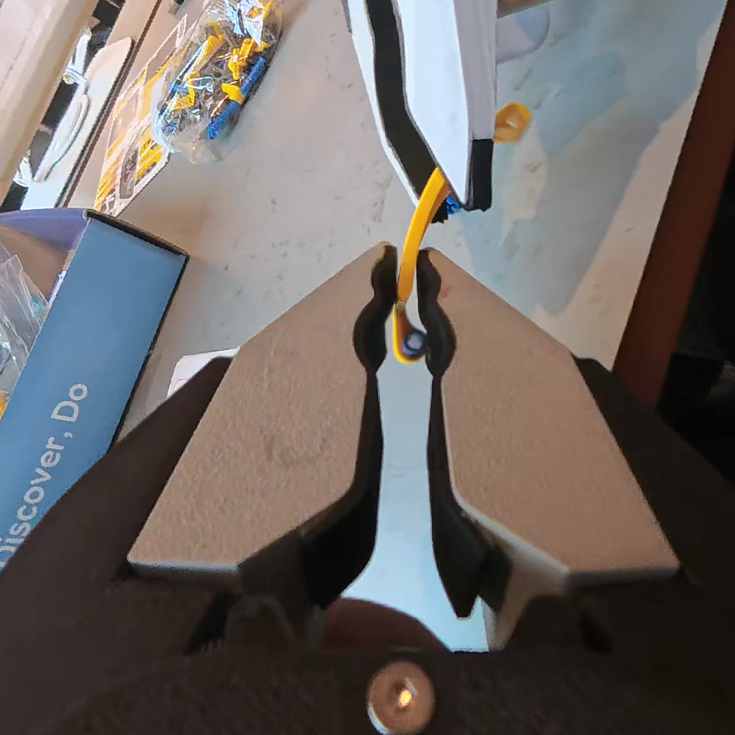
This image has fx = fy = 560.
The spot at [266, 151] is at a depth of 0.298 meters.
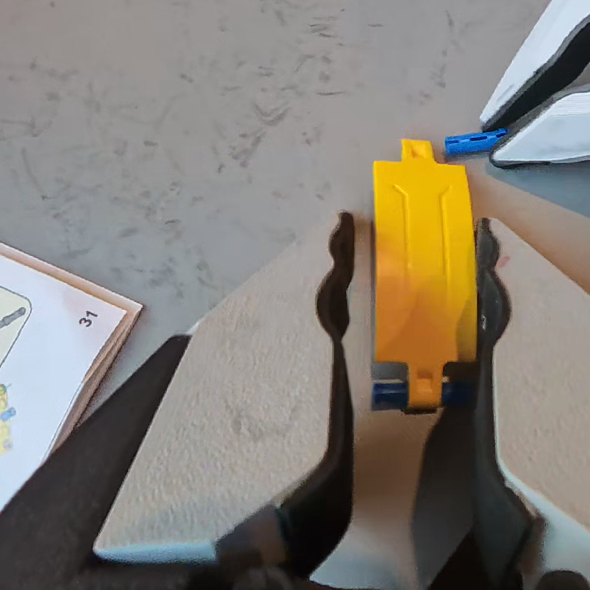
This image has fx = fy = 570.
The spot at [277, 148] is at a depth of 0.164 meters.
